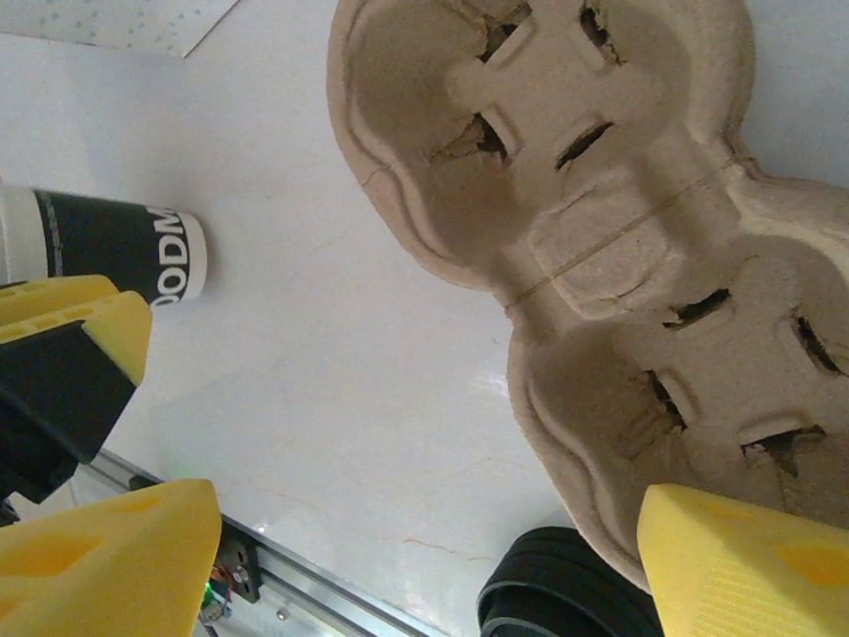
> Would pulling the takeout coffee at x=100, y=246 toward the flat black lid at x=569, y=597 mean dragging it to the left in the image?
No.
> If one arm comes in from the left edge of the photo and another from the right, which arm is farther from the takeout coffee at x=100, y=246, left or right?
Right.
> To fix the centring error on the flat black lid at x=569, y=597, should the camera be rotated left or right?
Right.
